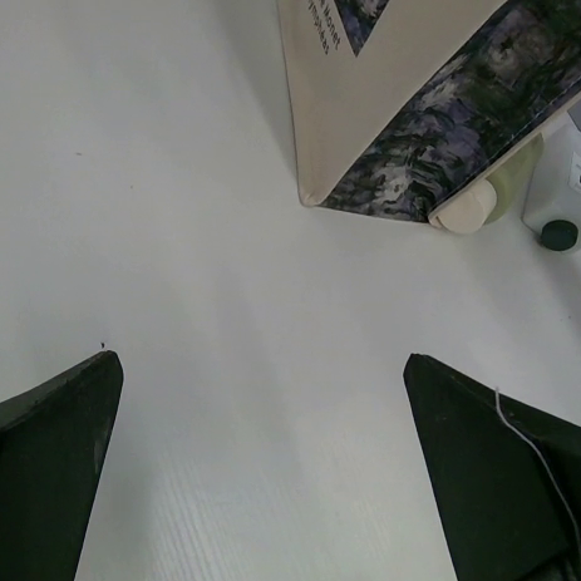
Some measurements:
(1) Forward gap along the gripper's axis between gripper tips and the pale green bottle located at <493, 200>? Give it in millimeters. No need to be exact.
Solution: About 296mm
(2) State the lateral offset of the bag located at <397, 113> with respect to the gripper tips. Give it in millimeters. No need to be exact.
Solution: 89mm to the right
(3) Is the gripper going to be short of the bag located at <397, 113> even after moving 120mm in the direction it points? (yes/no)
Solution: Yes
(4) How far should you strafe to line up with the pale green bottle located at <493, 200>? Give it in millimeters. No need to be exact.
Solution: 210mm to the right
